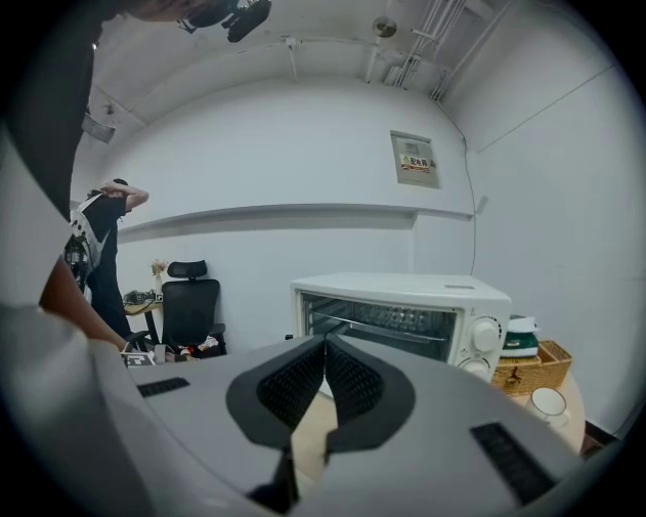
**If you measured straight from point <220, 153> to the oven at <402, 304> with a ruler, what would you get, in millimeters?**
They're about 1688 mm apart.

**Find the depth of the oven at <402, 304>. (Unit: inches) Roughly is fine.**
Somewhere near 9 in.

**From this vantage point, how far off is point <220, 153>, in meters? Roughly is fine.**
It's roughly 1.08 m from the lens.

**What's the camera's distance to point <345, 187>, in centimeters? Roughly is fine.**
110 cm or so.

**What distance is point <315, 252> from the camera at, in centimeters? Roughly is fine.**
Around 125 cm.

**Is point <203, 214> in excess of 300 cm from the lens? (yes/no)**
No.

